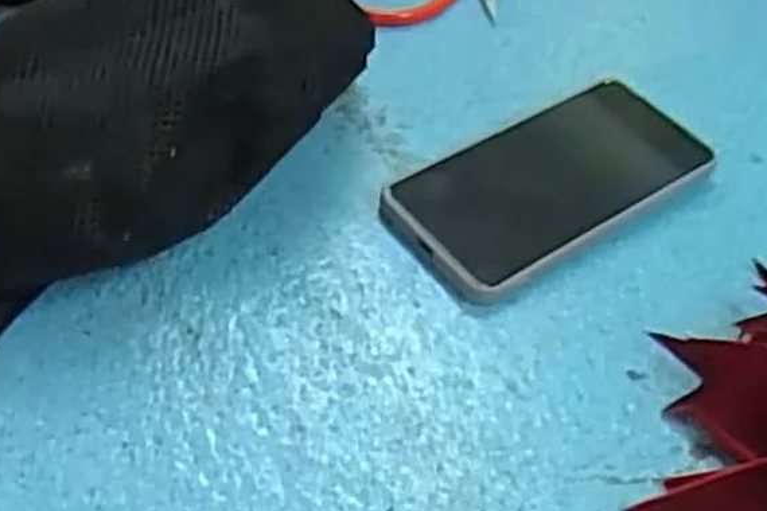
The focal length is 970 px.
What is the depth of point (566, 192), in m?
0.47
